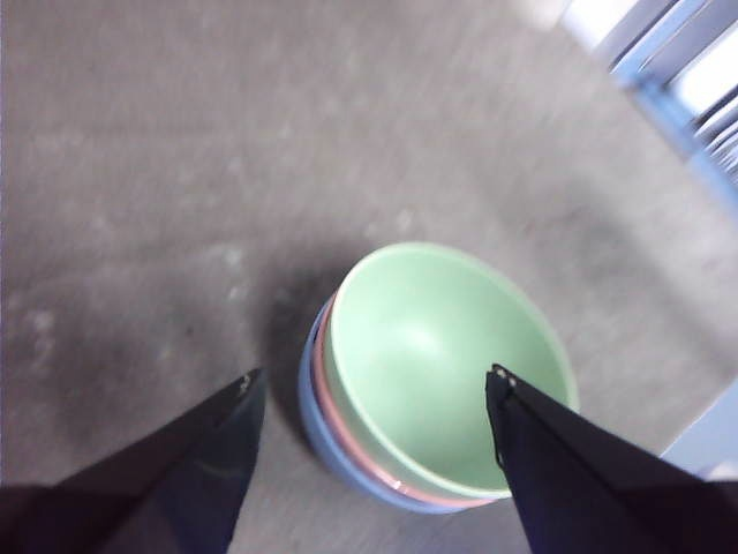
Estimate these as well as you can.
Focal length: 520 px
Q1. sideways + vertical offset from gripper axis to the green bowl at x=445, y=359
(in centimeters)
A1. Go 4.9 cm right and 11.5 cm down.

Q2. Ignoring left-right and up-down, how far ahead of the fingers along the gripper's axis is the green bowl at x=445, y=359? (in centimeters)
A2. Looks like 21.7 cm.

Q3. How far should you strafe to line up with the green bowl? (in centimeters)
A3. It comes to 4.9 cm right.

